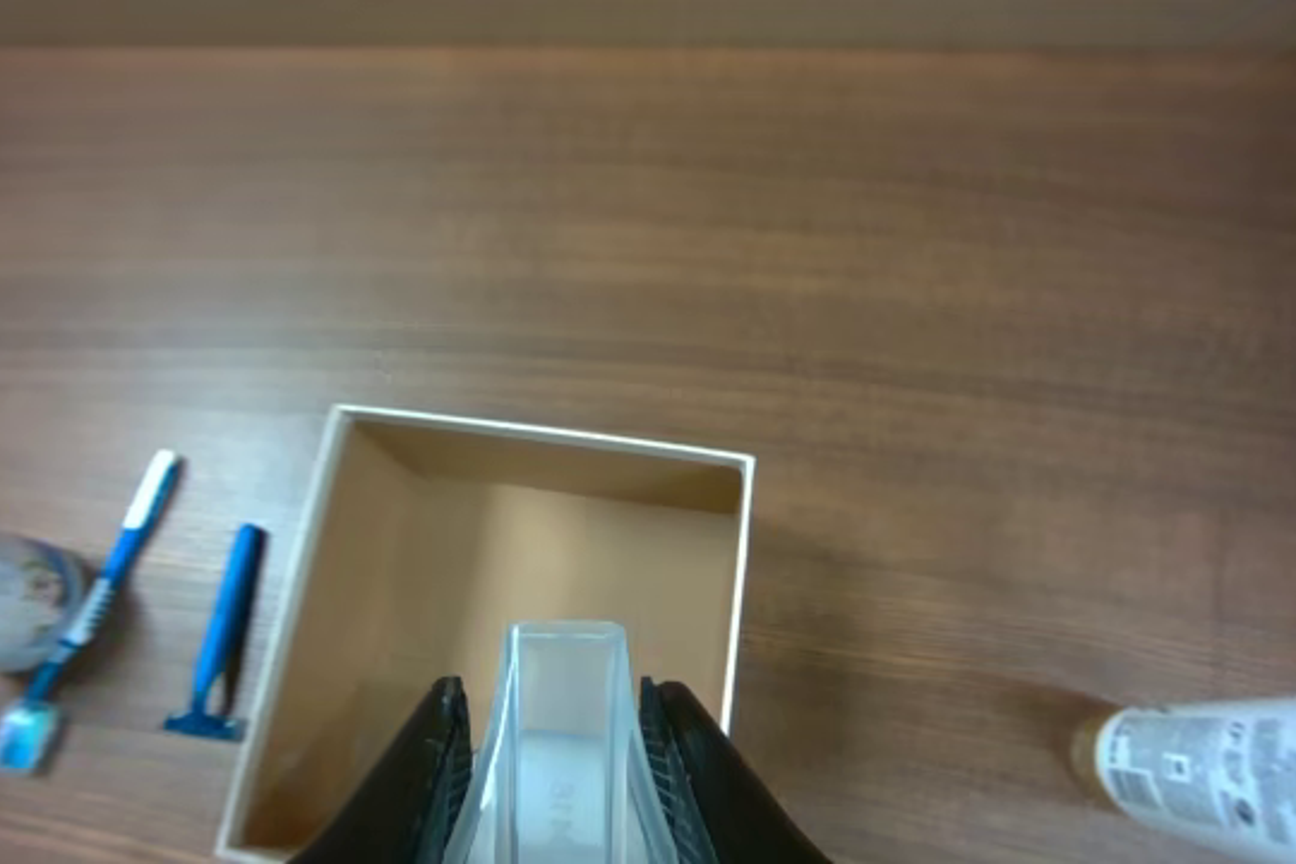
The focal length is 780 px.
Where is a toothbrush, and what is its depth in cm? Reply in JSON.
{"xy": [34, 718], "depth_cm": 41.9}
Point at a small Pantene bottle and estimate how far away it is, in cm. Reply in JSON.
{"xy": [1227, 771], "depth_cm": 26.1}
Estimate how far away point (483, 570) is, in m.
0.418
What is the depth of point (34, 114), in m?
0.572
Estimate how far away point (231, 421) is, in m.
0.468
